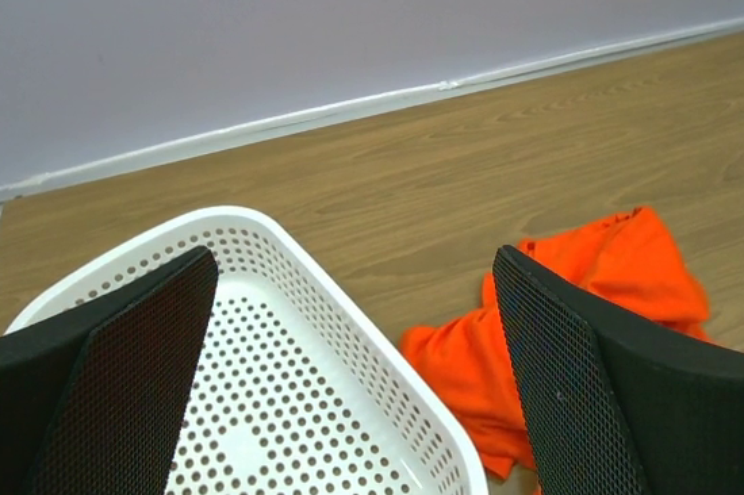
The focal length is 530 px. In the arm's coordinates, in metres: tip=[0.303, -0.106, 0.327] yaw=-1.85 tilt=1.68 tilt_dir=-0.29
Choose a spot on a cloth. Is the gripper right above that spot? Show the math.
Cloth: pixel (621, 257)
Going straight down, the gripper lands: below the picture
Error right in the picture ≈ 0.200 m
Error up in the picture ≈ 0.179 m
Picture right, in the arm's axes = (cos(yaw), sin(yaw)) = (cos(-1.85), sin(-1.85)) = (-0.276, -0.961)
Picture up, in the arm's axes = (-sin(yaw), cos(yaw)) = (0.961, -0.276)
Move = error right × picture right + error up × picture up = 0.200 × (-0.276, -0.961) + 0.179 × (0.961, -0.276) = (0.117, -0.242) m
New position = tip + move = (0.303, -0.106) + (0.117, -0.242) = (0.420, -0.348) m
Length of the move = √(0.117² + (-0.242)²) = 0.269 m
Lined up (within 0.02 m)? 0.269 ≥ 0.02, so no
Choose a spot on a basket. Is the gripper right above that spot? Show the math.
Basket: pixel (309, 415)
Going straight down, the gripper lands: below the picture
Error right in the picture ≈ -0.065 m
Error up in the picture ≈ 0.082 m
Picture right, in the arm's axes = (cos(yaw), sin(yaw)) = (cos(-1.85), sin(-1.85)) = (-0.276, -0.961)
Picture up, in the arm's axes = (-sin(yaw), cos(yaw)) = (0.961, -0.276)
Move = error right × picture right + error up × picture up = -0.065 × (-0.276, -0.961) + 0.082 × (0.961, -0.276) = (0.097, 0.040) m
New position = tip + move = (0.303, -0.106) + (0.097, 0.040) = (0.400, -0.066) m
Length of the move = √(0.097² + 0.040²) = 0.105 m
Lined up (within 0.02 m)? 0.105 ≥ 0.02, so no
